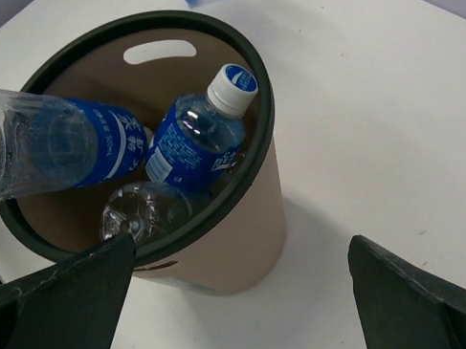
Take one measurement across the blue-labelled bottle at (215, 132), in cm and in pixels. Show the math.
Actual size ~ 5.8 cm
Opposite edges: (170, 110), (240, 145)
Size in pixels = sqrt((240 - 170)**2 + (145 - 110)**2) = 78 px
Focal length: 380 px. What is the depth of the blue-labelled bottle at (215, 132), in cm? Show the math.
Depth = focal length * actual size / size in pixels = 380 * 5.8 / 78 = 28.3 cm
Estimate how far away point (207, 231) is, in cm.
21.0
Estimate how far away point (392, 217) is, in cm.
43.6
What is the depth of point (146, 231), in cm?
23.8
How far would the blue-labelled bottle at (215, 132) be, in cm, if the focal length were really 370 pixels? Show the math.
Depth = focal length * actual size / size in pixels = 370 * 5.8 / 78 = 27.5 cm
